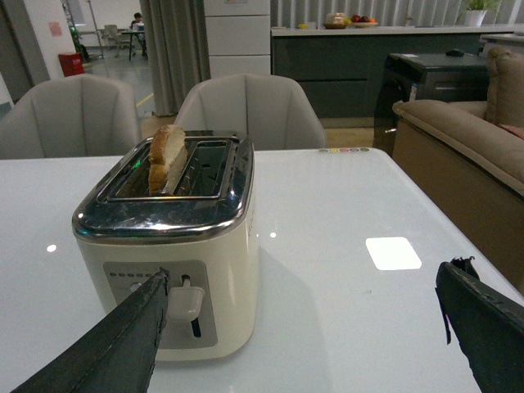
How big is the sideways gap from the hand to the toaster near (163, 246), and which way?
[1] left 8.3 cm
[2] right 8.3 cm
[1]
Is the bread near (166, 157) within 5 cm of the gripper's line of approach?
[1] No
[2] Yes
[1]
What distance is the bread near (166, 157) from the camera at?
[1] 54.5 cm
[2] 89.6 cm
[3] 33.1 cm
[4] 20.1 cm
[3]
How far ahead, along the approach direction, is the toaster near (163, 246) from the gripper fingers?
[1] 11.9 cm
[2] 23.7 cm
[3] 16.8 cm
[4] 33.3 cm
[1]
